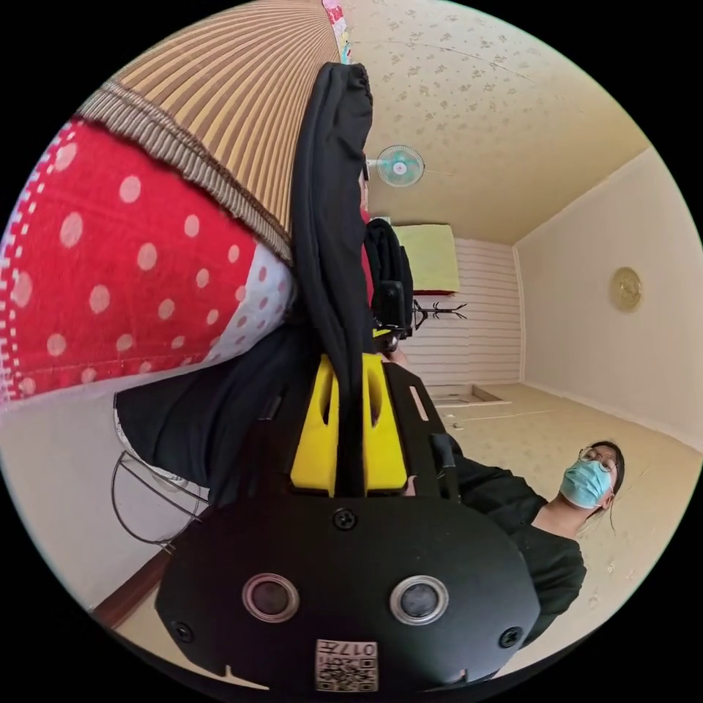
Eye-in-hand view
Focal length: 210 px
How far into the scene is the spot at pixel [459, 364], counting from the camera? Give it in meters. Tell me briefly. Answer: About 2.87 m.
How far is the spot at pixel [405, 220] from where the picture was taken? Give it in meters. Tell me briefly. Answer: Around 2.31 m.
From the camera, how far is the spot at pixel [452, 368]? Give it in meters. Tell me briefly. Answer: That's 2.89 m.
Next: the spot at pixel [480, 378] or the spot at pixel [446, 252], which is closer to the camera? Tell me briefly. Answer: the spot at pixel [446, 252]
